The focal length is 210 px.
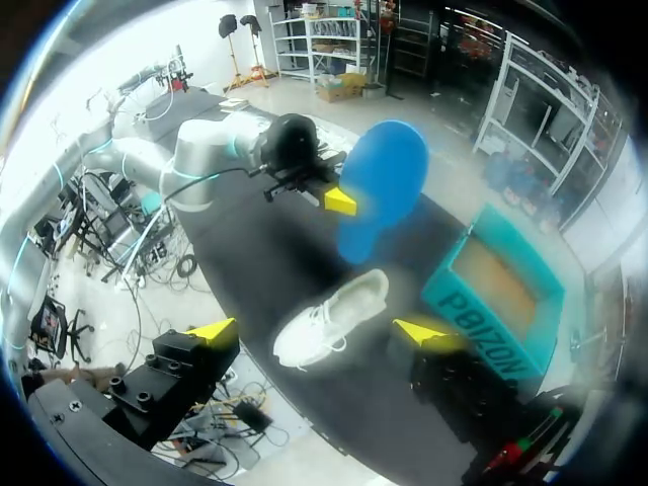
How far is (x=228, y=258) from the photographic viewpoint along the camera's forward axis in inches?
22.80

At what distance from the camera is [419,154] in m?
0.146

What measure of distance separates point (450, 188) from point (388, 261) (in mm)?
1705

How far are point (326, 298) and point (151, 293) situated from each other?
5.375 ft

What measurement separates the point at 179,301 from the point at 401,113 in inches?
135.36

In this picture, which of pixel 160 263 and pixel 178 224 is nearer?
pixel 160 263

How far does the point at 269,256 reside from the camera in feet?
1.881

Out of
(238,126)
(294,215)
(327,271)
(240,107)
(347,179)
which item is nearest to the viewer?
(347,179)

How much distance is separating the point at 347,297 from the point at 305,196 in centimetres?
37.3

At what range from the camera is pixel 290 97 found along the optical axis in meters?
3.007

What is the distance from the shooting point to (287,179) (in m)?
0.287

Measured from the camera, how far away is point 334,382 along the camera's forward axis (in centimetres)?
40.1

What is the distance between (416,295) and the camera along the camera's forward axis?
48.8 centimetres

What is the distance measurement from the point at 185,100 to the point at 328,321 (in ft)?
8.663

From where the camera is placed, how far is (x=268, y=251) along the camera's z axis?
22.92 inches

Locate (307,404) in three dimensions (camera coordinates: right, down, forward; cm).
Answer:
(-2.2, 35.1, 37.7)

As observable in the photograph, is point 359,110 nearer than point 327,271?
No

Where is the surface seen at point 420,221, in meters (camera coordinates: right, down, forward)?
(0.316, -0.074, 0.599)

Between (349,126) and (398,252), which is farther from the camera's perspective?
(349,126)

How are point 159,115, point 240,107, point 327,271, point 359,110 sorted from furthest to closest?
point 359,110, point 159,115, point 240,107, point 327,271

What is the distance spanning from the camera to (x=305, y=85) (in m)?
3.338

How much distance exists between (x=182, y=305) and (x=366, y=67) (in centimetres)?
390.6

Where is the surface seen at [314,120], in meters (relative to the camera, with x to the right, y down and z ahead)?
(-0.013, -0.502, 0.760)
